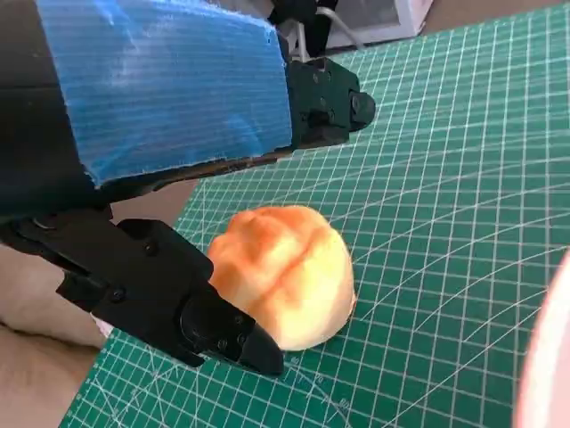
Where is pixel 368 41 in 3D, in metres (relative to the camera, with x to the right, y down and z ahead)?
(0.357, -0.739, 1.469)

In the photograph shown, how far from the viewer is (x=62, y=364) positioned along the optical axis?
0.513 metres

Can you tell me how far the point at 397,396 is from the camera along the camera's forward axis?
14.1 cm

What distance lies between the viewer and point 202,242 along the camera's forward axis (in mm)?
249

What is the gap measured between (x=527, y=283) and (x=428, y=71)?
0.164m

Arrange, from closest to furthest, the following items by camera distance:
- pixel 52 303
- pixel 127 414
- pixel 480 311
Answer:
pixel 480 311 → pixel 127 414 → pixel 52 303

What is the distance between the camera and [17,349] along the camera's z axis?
465mm

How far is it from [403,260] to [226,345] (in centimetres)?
10.7

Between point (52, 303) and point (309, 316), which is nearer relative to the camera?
point (309, 316)

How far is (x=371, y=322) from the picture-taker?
16.3 centimetres

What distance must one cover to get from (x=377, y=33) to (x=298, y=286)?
1551mm

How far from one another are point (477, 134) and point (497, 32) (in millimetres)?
93

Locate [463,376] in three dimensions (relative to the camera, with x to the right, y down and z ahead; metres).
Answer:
(0.070, 0.062, 0.135)

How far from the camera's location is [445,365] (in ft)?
0.458

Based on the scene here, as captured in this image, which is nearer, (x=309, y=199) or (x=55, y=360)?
(x=309, y=199)

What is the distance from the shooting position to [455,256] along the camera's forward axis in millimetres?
163

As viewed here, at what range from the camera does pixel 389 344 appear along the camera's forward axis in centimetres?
15.4

